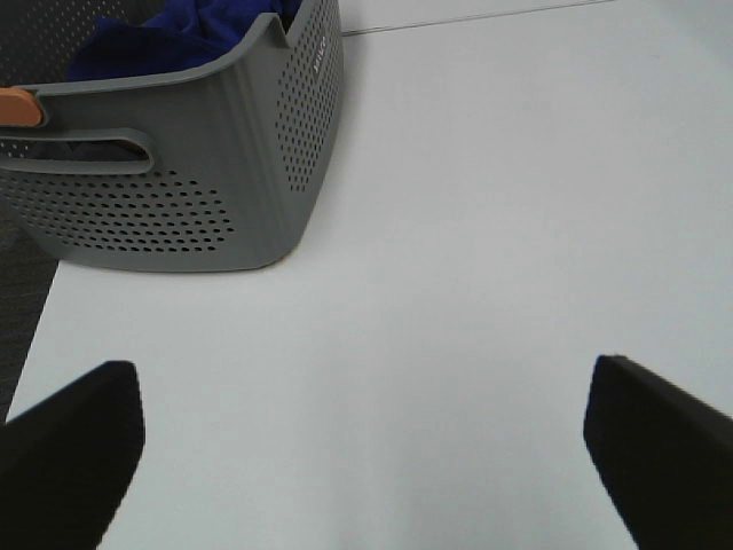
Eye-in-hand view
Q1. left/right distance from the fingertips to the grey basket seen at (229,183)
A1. Left: 8.7 cm.

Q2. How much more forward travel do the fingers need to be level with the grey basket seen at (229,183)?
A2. 27.4 cm.

